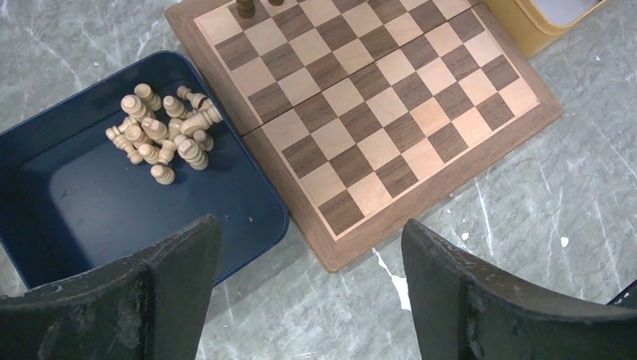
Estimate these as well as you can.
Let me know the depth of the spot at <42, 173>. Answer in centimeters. About 33.4 centimeters
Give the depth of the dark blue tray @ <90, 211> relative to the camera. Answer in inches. About 13.1 inches
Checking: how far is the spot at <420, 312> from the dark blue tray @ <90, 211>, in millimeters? About 318 millimeters
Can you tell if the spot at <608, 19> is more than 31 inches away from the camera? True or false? False
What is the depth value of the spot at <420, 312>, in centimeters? About 11.8 centimeters
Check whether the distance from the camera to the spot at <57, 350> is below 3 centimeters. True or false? False
